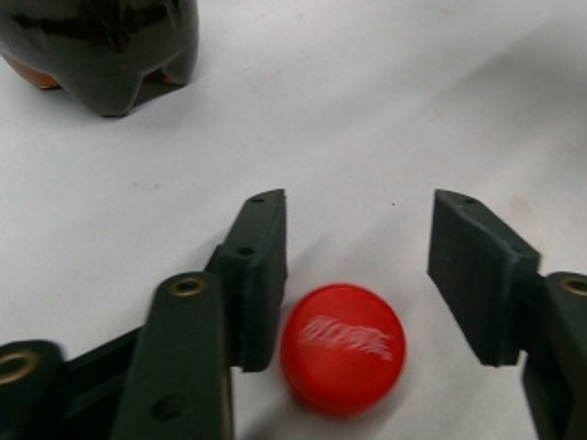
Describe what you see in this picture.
A round red cap with white script lettering sits on a white surface between two black gripper fingers, with the base of a dark bottle at the top left.

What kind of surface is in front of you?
It's a plain, whitish surface with a few faint marks.

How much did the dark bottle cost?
I can't tell the bottle's price from this photo.

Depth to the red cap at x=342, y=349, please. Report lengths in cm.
Approx. 9.5 cm

